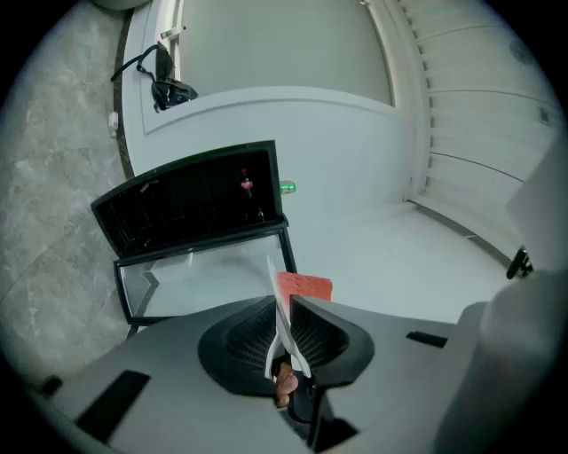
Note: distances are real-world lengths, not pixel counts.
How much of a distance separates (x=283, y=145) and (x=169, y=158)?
807 mm

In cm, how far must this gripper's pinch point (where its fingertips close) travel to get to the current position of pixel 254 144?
56.2

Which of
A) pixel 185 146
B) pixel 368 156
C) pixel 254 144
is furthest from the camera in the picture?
pixel 368 156

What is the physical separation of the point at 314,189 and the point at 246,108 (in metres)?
0.777

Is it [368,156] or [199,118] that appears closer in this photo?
[199,118]

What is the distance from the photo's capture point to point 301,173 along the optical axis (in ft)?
3.199

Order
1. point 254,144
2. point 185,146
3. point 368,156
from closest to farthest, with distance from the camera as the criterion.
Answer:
point 254,144 → point 185,146 → point 368,156

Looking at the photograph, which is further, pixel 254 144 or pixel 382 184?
pixel 382 184

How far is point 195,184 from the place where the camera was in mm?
739

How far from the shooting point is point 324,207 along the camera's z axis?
1.159 meters

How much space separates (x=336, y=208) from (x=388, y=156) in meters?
0.817

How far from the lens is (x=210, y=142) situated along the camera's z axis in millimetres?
735

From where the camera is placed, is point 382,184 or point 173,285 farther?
point 382,184

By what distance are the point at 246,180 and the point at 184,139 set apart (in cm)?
59.5

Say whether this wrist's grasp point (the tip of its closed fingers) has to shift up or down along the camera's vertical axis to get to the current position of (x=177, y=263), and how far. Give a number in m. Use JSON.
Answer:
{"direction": "down", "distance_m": 0.217}

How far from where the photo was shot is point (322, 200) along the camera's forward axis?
1127 mm

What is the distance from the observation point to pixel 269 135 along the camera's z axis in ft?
2.646

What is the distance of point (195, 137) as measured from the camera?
69.3 centimetres

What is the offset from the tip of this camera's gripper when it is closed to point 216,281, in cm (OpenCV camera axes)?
(-46.5, 30.5, 68.9)

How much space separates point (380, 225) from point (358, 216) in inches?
8.84

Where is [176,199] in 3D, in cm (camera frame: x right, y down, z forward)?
(-73.2, -18.7, 74.9)

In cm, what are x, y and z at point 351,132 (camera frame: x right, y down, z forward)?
(55.0, -79.5, 91.3)

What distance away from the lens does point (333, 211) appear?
3.948 feet

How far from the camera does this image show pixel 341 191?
1.130m

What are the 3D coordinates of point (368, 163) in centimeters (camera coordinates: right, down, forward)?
(78.9, -60.6, 107.3)

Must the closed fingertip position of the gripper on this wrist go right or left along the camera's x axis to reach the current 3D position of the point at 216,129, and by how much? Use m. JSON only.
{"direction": "left", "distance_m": 0.453}

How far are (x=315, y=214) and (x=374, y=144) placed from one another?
0.896 m
